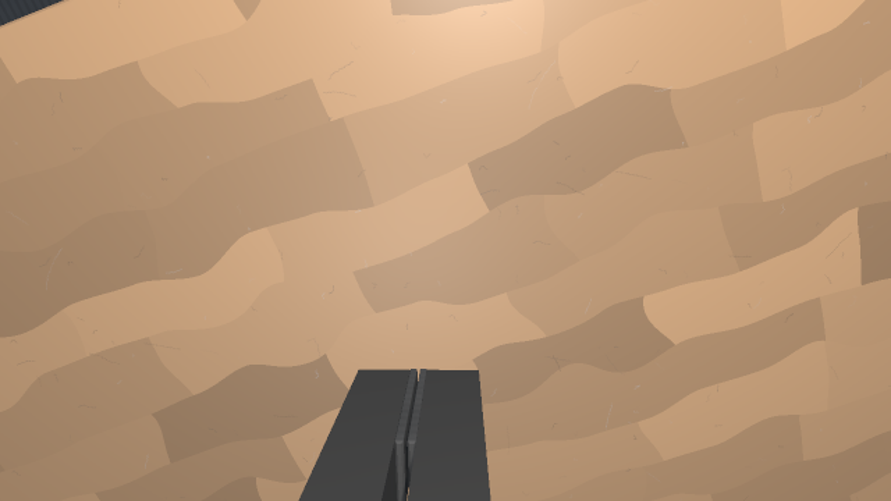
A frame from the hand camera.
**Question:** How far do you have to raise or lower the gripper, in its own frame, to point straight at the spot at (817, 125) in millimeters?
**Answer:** up: 71

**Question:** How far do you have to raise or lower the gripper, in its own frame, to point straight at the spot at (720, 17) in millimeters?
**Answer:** up: 121

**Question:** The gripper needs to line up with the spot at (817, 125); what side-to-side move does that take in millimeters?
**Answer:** right: 189

